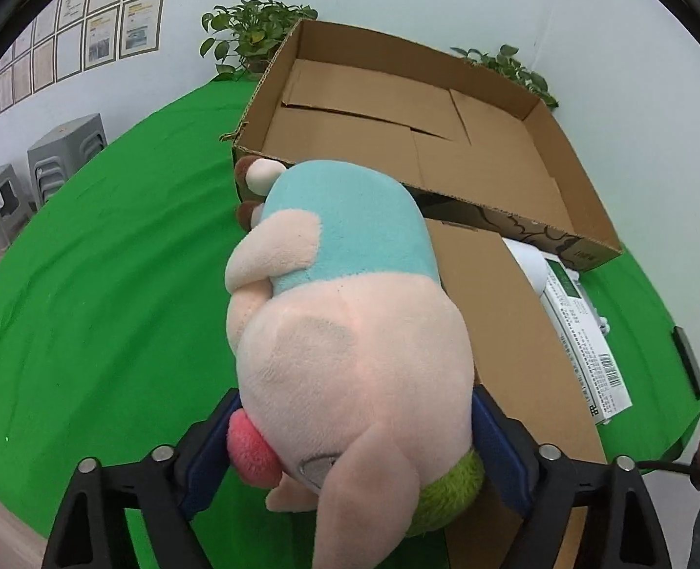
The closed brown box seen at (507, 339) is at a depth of 0.147 m.
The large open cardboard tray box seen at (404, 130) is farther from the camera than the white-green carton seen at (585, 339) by 0.152 m.
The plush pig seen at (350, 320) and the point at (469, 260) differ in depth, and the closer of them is the plush pig seen at (350, 320).
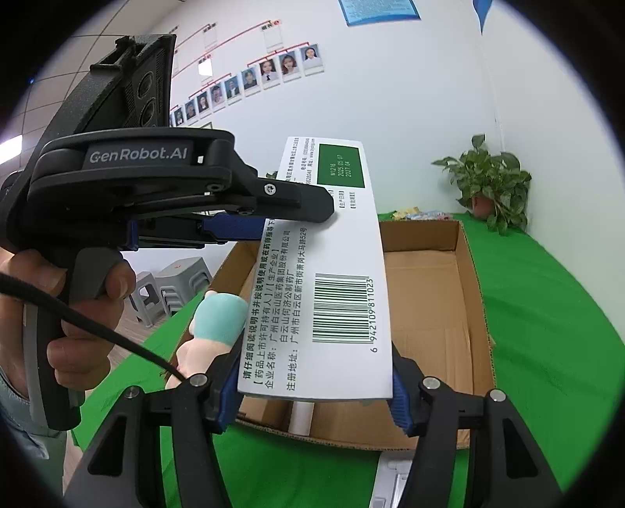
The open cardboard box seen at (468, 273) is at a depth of 0.307 m.
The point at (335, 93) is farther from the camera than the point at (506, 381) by 0.693 m.
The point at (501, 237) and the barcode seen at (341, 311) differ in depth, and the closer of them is the barcode seen at (341, 311).
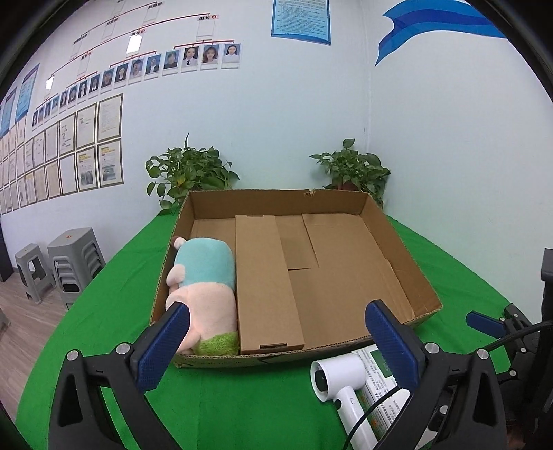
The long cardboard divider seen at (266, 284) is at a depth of 0.311 m.
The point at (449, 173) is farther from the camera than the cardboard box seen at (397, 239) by 0.193 m.
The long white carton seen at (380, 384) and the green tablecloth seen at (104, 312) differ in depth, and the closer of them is the long white carton.
